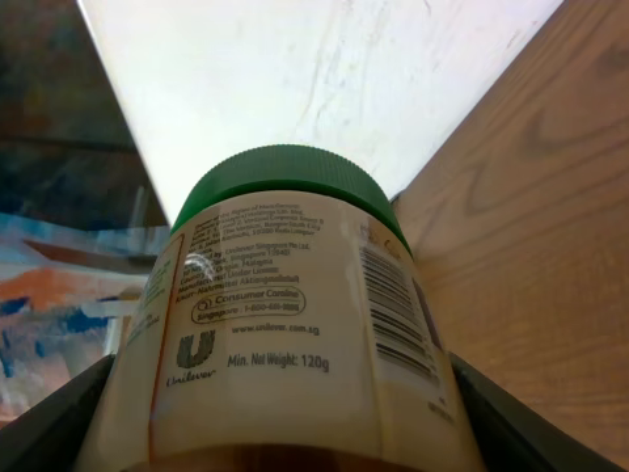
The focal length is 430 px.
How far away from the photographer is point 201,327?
0.07m

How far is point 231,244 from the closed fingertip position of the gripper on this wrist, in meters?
0.04

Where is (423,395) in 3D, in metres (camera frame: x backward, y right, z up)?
(-0.066, 0.016, -0.024)

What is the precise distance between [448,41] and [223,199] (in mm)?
333

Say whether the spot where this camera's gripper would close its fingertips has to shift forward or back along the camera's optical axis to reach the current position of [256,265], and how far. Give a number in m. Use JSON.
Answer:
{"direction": "back", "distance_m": 0.022}

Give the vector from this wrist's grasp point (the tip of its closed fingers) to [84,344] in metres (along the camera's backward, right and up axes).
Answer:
(-1.183, -0.719, -0.309)

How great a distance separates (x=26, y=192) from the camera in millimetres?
1379

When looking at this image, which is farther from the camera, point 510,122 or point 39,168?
point 39,168

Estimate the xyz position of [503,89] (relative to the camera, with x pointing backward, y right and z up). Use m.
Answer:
(-0.378, 0.160, 0.125)

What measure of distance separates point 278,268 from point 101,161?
63.72 inches

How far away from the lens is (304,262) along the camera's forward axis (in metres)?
0.07

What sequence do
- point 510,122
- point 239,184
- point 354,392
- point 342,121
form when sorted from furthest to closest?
point 342,121
point 510,122
point 239,184
point 354,392

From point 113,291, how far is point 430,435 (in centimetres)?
146.5

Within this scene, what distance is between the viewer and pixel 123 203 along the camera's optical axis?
4.728 ft

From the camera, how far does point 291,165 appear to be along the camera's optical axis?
9.7cm

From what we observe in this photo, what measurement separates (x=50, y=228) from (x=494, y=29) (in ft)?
4.80

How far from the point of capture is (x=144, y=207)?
4.770ft

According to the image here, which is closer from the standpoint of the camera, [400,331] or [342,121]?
[400,331]

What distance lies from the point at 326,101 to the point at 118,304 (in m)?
1.17

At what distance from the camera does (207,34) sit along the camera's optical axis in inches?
14.05

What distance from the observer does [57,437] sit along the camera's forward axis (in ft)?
0.19

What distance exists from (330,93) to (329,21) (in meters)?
0.09

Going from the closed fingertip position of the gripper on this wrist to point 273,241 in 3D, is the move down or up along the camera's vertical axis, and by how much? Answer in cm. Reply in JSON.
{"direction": "up", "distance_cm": 3.3}

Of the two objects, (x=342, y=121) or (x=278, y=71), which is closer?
(x=278, y=71)

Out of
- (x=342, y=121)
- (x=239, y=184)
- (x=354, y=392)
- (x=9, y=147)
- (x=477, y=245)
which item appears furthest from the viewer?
(x=9, y=147)

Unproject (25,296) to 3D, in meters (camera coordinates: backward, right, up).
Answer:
(-1.286, -0.938, -0.199)

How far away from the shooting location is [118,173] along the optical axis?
147.1 centimetres
